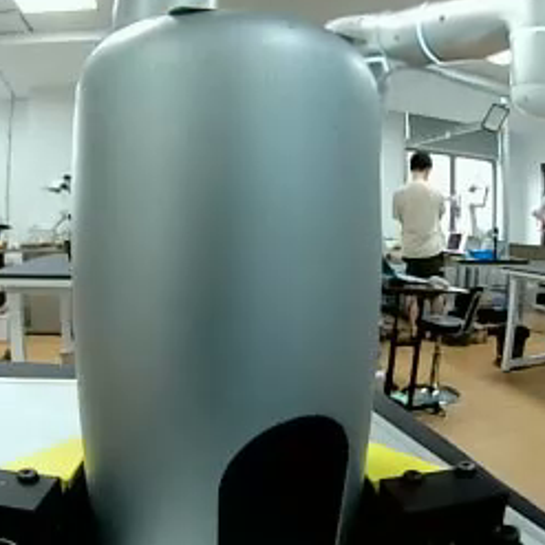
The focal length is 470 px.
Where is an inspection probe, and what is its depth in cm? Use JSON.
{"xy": [223, 420], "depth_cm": 6.9}
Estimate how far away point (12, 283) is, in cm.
156.9
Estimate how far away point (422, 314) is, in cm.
245.7
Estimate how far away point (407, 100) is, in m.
4.619
